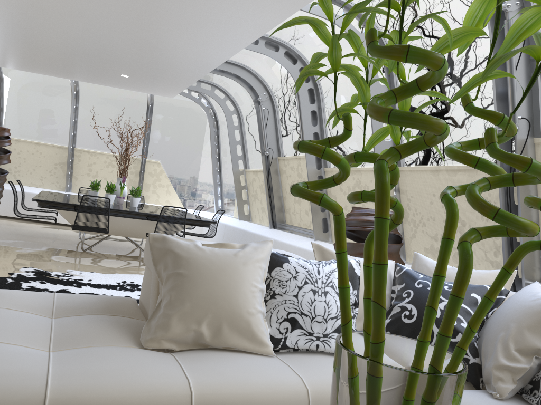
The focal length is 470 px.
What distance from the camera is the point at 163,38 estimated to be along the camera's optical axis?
5.59m

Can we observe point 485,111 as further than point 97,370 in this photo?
No

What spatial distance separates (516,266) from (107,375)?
1.36m

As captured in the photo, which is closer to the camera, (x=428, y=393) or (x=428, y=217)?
(x=428, y=393)

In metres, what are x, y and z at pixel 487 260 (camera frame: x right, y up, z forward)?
(1.90, -0.51, 4.10)

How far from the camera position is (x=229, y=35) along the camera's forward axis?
5.12 m

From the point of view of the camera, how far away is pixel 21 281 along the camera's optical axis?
15.2ft

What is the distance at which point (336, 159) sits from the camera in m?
0.76

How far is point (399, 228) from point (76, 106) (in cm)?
783

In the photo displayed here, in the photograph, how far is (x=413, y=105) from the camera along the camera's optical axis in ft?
15.6

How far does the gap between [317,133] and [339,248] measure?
5.82 meters

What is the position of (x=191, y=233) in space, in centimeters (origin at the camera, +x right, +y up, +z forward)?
(-131, -52, 780)

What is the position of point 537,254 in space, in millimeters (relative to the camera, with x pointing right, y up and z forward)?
(2076, -410, 3650)

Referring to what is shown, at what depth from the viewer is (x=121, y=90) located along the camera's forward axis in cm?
997

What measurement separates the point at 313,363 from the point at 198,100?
8524 millimetres

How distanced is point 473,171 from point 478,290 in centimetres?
202

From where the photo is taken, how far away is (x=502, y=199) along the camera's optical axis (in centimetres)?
358

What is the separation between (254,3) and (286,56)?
206 cm

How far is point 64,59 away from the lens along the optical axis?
7325mm

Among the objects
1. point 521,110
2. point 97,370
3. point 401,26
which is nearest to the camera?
point 401,26

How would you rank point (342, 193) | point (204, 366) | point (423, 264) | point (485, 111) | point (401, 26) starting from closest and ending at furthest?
1. point (401, 26)
2. point (485, 111)
3. point (204, 366)
4. point (423, 264)
5. point (342, 193)

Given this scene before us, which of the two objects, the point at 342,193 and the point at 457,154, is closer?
the point at 457,154

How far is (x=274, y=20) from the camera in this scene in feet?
14.8
